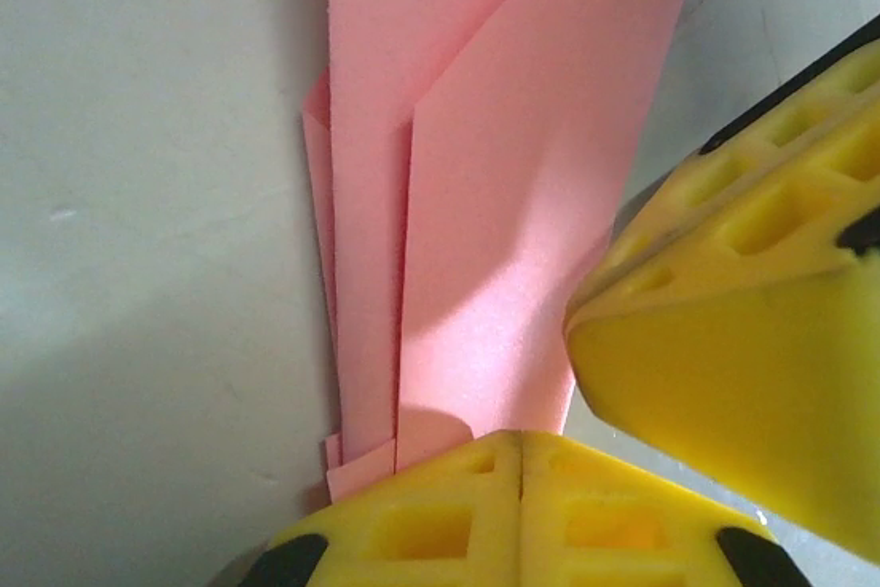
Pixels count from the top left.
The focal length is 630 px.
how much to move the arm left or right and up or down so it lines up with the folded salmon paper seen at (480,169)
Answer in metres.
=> For a straight-on approach to the folded salmon paper, shift the end effector 0.006 m left and 0.041 m up.
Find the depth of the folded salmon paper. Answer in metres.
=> Relative to the camera, the folded salmon paper sits at a depth of 0.091 m.
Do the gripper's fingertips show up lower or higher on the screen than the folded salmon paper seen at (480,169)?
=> In the picture, the gripper's fingertips appear lower than the folded salmon paper seen at (480,169).
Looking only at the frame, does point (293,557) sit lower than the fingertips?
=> Yes.
